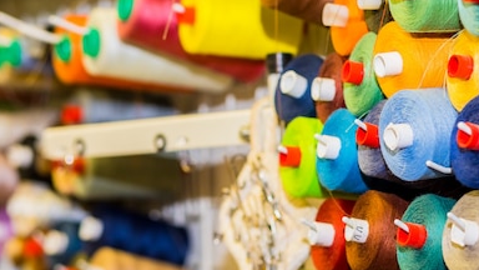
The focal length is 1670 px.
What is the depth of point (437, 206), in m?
1.068
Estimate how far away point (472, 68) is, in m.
1.031
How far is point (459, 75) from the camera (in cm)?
103.4
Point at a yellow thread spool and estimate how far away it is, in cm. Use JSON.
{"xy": [233, 23], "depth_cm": 131.4}
